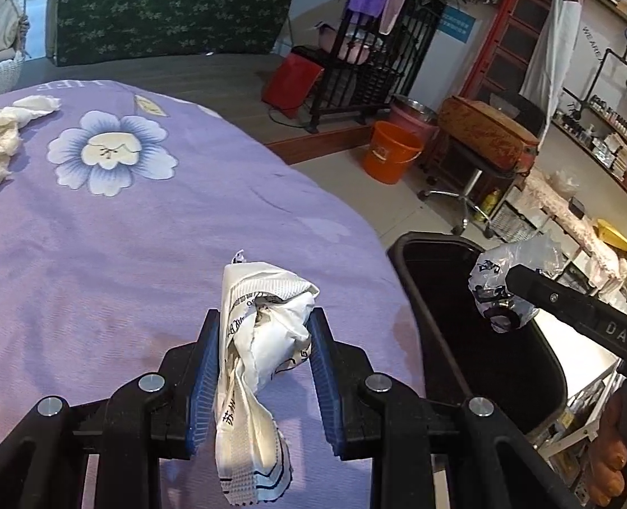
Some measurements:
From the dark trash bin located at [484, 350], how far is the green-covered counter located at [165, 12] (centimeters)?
245.5 centimeters
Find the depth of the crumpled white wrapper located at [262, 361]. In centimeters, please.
9.8 centimeters
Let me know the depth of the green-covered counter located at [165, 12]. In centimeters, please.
170.5 centimeters
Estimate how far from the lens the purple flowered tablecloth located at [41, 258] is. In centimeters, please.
19.7 centimeters
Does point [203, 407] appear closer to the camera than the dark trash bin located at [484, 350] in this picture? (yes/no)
yes
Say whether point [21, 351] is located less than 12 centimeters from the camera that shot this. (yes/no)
no
